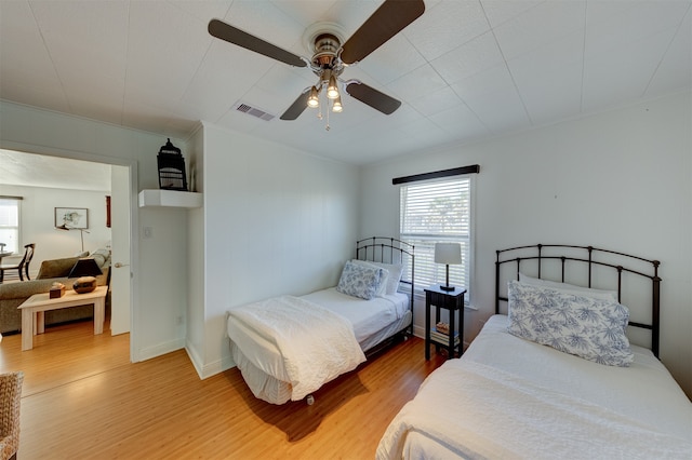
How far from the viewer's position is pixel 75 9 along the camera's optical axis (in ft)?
3.82

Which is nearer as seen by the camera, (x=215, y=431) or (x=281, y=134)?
(x=215, y=431)

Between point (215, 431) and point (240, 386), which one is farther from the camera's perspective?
point (240, 386)

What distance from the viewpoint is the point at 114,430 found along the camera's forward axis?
5.86ft

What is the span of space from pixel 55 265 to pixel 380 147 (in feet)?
18.8

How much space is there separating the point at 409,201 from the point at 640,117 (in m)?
2.16

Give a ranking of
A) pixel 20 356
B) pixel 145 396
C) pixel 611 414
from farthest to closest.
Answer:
pixel 20 356 → pixel 145 396 → pixel 611 414

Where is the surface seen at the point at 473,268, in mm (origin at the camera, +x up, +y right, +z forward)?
(-449, 1486, 2859)

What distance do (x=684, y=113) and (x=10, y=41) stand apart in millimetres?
4398

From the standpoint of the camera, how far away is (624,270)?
6.68ft

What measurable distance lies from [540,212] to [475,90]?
4.75 feet

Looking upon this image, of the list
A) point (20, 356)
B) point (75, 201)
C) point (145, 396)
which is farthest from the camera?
point (75, 201)

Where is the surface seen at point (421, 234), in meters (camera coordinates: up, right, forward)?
(-0.07, 1.02, 3.33)

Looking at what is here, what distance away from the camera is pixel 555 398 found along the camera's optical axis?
1245 mm

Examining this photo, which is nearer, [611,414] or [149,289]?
[611,414]

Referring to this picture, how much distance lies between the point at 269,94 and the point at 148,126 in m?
1.60

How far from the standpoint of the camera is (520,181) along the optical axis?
2566 millimetres

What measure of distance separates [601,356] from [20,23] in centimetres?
394

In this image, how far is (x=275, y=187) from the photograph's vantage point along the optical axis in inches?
117

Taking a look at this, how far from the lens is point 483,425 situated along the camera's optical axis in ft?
3.52

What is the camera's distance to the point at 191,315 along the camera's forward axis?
2.78 metres

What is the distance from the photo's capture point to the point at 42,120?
2.16 m

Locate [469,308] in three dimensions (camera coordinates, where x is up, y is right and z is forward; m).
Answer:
(-0.92, 1.45, 2.86)
